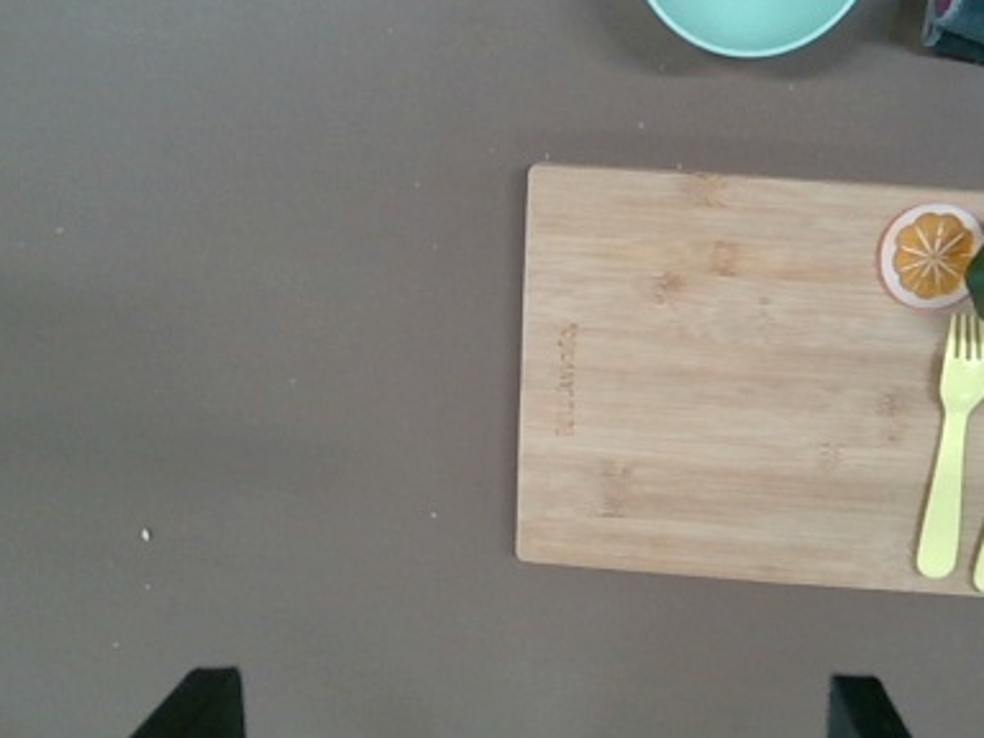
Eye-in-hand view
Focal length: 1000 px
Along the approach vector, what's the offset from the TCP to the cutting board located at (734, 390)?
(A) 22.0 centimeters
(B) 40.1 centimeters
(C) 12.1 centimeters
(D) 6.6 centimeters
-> B
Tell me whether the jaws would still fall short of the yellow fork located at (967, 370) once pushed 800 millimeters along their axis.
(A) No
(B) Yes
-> A
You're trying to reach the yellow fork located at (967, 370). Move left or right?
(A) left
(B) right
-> B
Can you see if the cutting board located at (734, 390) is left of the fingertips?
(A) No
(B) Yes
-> A
